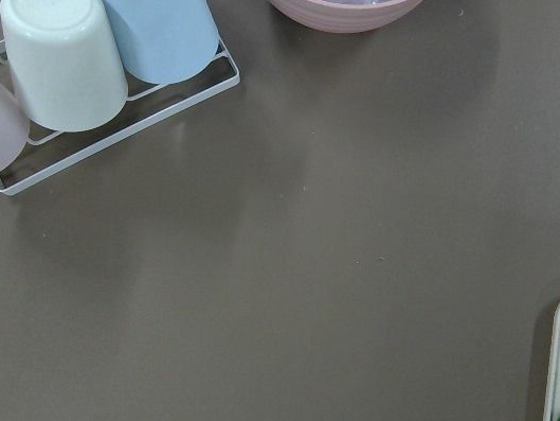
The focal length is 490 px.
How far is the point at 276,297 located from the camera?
0.414 meters

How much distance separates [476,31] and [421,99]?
0.304 feet

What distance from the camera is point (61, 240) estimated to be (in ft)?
1.383

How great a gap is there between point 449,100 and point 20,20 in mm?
349

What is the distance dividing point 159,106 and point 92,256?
14.3cm

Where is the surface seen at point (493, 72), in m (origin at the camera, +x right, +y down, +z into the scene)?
(0.203, -0.131, 0.460)

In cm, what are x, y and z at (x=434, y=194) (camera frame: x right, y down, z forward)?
(13.8, -1.4, 43.4)

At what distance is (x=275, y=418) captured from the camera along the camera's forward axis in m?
0.394

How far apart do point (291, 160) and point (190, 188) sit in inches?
3.64

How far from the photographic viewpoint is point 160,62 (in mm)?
343

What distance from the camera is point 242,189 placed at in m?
0.433

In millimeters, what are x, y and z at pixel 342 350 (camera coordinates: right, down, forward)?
(51, 115, 405)

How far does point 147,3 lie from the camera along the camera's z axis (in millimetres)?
305

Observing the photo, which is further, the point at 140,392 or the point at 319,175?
the point at 319,175

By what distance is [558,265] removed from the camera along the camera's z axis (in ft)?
1.385

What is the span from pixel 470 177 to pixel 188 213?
0.252 metres

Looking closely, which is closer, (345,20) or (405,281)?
(345,20)

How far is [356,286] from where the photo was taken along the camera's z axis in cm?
41.6

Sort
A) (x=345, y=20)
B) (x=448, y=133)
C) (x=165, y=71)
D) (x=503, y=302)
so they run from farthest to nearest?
1. (x=448, y=133)
2. (x=503, y=302)
3. (x=345, y=20)
4. (x=165, y=71)

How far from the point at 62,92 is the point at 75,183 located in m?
0.129

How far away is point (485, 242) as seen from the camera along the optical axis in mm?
426

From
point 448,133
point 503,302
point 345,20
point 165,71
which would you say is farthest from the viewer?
point 448,133
